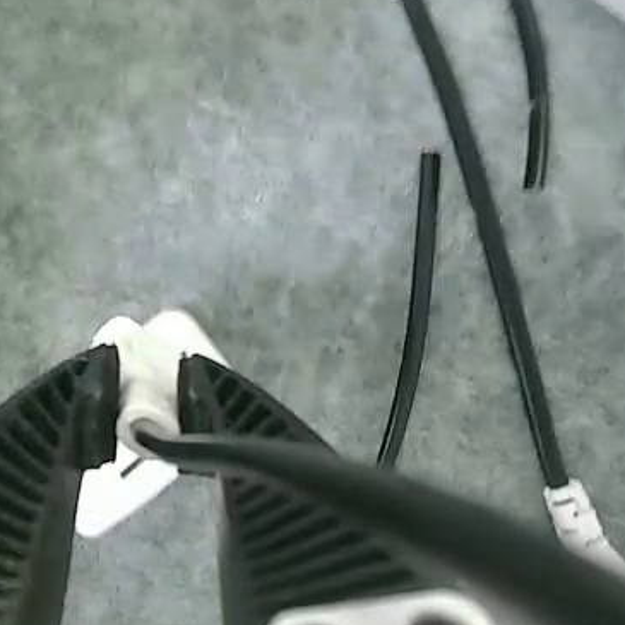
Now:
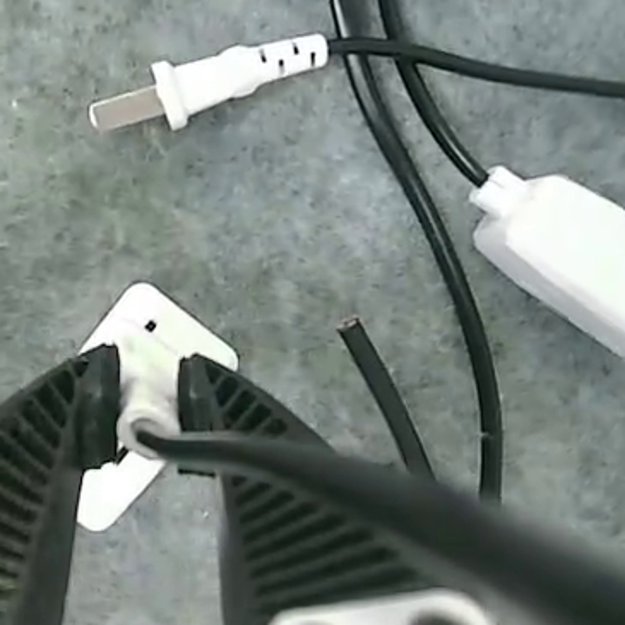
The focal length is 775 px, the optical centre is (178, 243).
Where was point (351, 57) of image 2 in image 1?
out of view
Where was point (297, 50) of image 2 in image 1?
out of view
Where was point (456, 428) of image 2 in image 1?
[500, 127]
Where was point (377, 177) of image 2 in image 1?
out of view
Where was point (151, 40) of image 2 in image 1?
out of view
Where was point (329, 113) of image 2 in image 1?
out of view
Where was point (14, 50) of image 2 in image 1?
out of view
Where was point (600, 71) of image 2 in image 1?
out of view
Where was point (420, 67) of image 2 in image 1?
out of view
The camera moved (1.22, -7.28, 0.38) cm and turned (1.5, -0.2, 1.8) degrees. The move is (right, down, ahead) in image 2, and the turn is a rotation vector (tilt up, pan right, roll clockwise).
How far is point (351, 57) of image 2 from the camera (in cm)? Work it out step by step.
Same point in image 1: out of view, so can't triangulate
Estimated depth ≈ 19.1 cm
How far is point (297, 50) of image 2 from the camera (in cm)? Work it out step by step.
Same point in image 1: out of view, so can't triangulate
Estimated depth ≈ 18.8 cm
